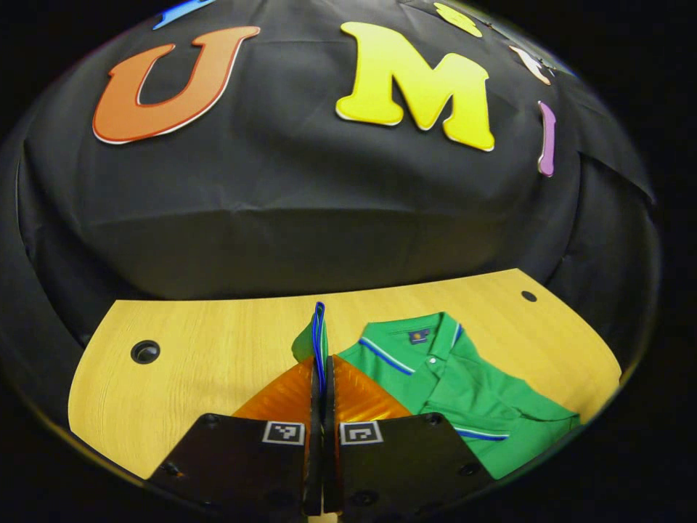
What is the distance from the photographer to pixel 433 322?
13.90 inches

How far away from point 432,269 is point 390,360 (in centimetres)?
25.8

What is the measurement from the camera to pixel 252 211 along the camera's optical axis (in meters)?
0.303

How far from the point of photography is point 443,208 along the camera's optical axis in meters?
0.392

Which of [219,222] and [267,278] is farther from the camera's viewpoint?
[267,278]

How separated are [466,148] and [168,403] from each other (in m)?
0.629

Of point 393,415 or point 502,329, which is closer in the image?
point 393,415

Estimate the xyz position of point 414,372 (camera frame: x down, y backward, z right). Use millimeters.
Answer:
(165, -268, 91)

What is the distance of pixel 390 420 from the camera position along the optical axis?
67 mm

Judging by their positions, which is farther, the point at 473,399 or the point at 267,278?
the point at 267,278

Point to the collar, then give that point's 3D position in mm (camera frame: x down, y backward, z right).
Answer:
(418, 341), at (134, -317, 107)

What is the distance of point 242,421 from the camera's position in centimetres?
5.9

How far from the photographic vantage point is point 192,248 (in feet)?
0.981

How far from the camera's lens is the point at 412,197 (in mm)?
363

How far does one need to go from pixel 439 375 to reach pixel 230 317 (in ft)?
1.065

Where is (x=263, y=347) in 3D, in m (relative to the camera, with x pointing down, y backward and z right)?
(0.132, -0.277, -0.112)

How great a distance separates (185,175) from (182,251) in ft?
0.445

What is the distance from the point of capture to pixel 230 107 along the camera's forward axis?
22.1 cm
